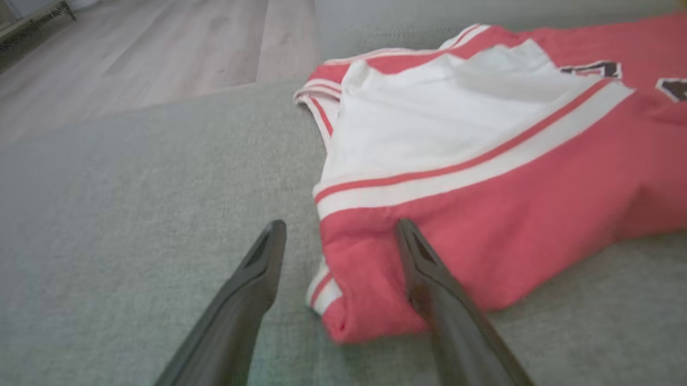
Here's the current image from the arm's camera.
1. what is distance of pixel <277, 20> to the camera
1447mm
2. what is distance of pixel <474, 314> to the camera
67mm
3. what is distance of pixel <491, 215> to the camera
99mm
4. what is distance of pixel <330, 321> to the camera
86mm
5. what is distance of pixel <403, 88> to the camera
164mm
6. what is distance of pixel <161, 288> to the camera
108mm
